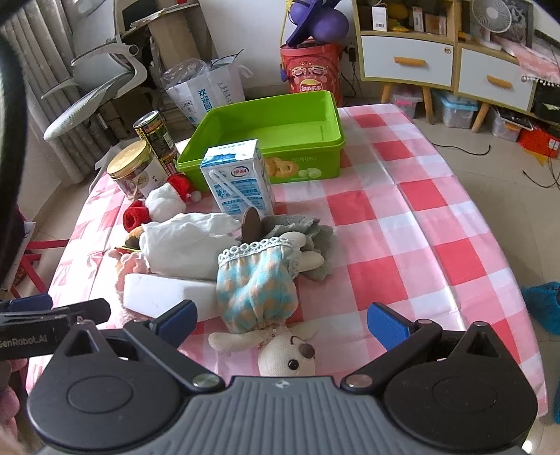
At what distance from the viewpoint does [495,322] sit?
0.633ft

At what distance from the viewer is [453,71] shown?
0.660 meters

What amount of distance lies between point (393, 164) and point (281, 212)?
189 mm

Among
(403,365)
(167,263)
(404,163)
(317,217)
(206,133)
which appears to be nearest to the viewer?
(403,365)

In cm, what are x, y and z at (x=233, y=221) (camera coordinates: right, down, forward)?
(-4.7, -2.1, 25.0)

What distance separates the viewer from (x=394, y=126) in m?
0.426

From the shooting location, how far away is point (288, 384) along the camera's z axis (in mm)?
55

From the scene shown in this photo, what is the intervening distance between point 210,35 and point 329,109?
1.180m

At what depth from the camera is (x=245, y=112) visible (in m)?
0.472

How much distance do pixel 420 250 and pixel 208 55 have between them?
5.058 feet

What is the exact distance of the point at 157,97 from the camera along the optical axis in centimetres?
117.8

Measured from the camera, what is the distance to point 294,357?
0.186m

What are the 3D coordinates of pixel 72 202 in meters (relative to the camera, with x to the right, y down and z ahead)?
(-1.258, -0.245, 1.179)

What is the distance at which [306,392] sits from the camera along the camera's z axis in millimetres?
52

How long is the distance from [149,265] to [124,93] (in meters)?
1.124

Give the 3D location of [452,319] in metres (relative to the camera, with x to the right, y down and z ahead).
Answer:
(0.169, 0.075, 0.211)

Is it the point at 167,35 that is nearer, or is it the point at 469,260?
the point at 469,260

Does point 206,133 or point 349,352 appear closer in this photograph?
point 349,352

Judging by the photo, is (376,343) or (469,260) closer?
(376,343)

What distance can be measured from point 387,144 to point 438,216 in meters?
0.171

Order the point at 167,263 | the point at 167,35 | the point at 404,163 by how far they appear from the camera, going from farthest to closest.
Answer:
the point at 167,35 → the point at 404,163 → the point at 167,263

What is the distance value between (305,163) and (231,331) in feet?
0.788

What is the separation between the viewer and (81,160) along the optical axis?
1221 millimetres
